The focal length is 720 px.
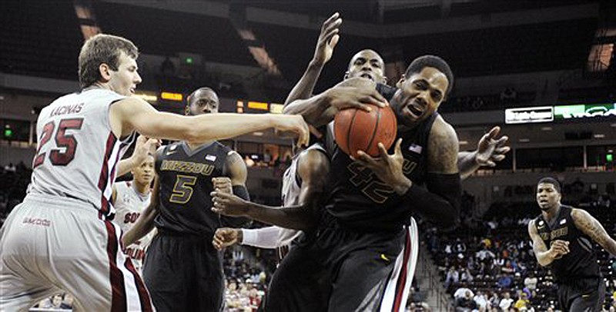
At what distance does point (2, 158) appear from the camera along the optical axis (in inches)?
1112

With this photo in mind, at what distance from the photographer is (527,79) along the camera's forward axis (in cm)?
2956

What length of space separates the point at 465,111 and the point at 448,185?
77.7 ft

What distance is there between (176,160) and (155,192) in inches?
12.7

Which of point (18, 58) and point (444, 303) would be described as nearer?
point (444, 303)

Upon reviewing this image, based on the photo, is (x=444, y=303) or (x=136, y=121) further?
(x=444, y=303)

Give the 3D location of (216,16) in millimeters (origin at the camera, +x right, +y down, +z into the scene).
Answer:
(-4061, -6219, 31891)

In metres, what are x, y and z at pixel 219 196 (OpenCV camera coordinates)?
(-0.55, 0.25, 4.44)

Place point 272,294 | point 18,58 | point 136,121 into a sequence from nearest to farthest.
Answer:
point 136,121 < point 272,294 < point 18,58

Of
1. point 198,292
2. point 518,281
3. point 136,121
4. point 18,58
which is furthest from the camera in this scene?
point 18,58

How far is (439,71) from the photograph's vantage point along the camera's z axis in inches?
163

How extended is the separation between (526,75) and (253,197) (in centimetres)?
1246

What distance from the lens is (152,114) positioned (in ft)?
12.1

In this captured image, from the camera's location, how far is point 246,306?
49.2 ft

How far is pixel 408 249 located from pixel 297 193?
925 millimetres

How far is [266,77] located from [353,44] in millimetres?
5377

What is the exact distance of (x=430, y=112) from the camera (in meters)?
4.16

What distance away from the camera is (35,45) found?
87.3 ft

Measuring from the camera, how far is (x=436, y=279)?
22.8 metres

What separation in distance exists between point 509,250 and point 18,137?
19.4 meters

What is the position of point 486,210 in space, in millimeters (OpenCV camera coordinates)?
(7552, 2300, 30359)

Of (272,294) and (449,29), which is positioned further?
(449,29)

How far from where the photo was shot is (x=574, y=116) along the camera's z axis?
24.9 meters
